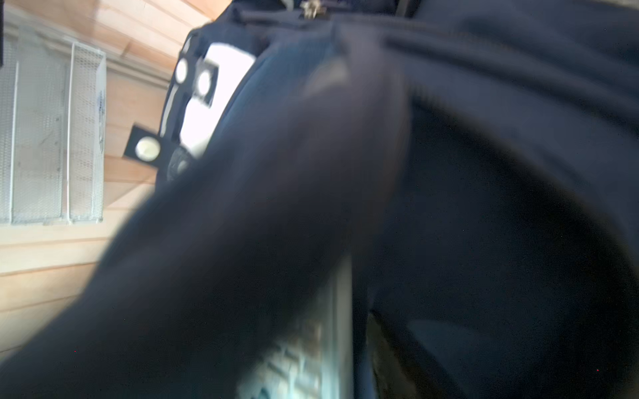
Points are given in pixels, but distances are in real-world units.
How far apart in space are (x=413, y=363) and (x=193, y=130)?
183 millimetres

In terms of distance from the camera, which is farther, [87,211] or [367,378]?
[87,211]

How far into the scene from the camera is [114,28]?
1.514 ft

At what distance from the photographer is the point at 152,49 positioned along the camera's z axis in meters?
0.52

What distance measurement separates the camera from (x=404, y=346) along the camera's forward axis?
74 mm

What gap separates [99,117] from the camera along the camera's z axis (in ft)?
1.55

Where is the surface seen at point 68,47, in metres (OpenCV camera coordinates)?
(-0.482, -0.285, 0.456)

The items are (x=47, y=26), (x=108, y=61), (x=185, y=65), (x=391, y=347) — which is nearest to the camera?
(x=391, y=347)

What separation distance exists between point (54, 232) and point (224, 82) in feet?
1.97

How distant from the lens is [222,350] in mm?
65

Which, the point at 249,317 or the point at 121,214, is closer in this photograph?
the point at 249,317

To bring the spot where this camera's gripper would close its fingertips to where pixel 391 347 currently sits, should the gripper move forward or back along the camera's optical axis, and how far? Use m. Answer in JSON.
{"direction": "back", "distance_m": 0.023}

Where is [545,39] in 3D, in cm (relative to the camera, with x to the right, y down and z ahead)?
(7.2, -4.4, 6.7)

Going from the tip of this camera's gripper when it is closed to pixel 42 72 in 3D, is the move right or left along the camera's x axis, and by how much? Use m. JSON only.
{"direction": "left", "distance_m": 0.489}

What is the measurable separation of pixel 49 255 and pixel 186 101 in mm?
583

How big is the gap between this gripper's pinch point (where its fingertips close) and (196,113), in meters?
0.15

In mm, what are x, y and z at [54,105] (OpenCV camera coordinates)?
(-495, -166, 441)

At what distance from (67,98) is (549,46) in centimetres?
70.6

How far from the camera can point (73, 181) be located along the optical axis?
463mm

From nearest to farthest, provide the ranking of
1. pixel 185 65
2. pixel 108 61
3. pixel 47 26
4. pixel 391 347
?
pixel 391 347 < pixel 185 65 < pixel 47 26 < pixel 108 61

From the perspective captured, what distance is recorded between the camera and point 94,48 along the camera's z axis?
482mm

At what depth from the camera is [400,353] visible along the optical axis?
0.07 metres

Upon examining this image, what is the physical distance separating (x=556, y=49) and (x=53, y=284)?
78.7 cm

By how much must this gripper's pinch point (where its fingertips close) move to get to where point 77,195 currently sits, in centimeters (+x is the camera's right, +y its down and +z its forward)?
(-47.6, -5.0, 37.5)

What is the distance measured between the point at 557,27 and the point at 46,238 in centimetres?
75.1

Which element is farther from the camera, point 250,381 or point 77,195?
point 77,195

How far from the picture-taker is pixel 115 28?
46.1 cm
